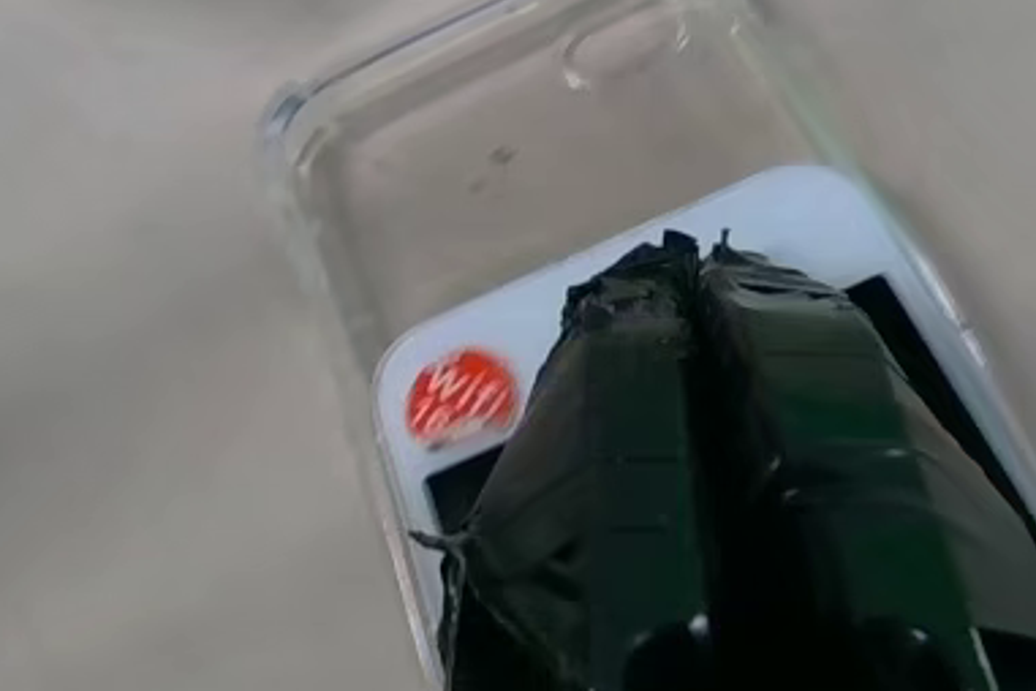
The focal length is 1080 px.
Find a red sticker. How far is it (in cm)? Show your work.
Position in the image: (466, 393)
Opposite edges: (406, 410), (516, 379)
Size in pixels = sqrt((516 - 406)^2 + (410 - 379)^2) = 114 px
True size ≈ 1.1 cm
Distance from the camera = focal length * true size / size in pixels = 1080 * 1.1 / 114 = 10.4 cm
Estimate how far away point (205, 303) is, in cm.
11.8
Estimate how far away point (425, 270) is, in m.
0.12
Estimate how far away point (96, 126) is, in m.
0.13
